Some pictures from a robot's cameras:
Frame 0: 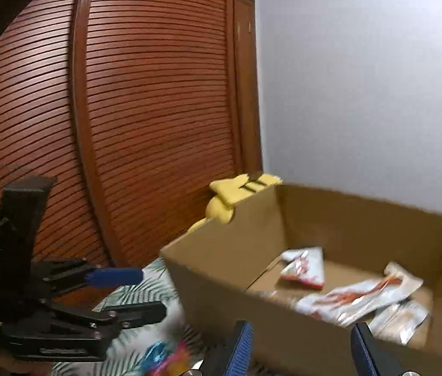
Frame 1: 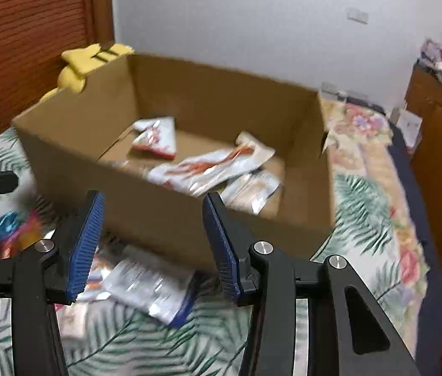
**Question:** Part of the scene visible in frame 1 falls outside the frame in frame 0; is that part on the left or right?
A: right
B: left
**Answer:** A

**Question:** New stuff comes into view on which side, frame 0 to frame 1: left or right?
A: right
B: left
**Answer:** A

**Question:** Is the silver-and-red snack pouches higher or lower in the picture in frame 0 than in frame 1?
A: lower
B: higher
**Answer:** A

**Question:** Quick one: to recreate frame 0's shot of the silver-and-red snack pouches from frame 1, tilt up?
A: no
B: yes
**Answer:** B

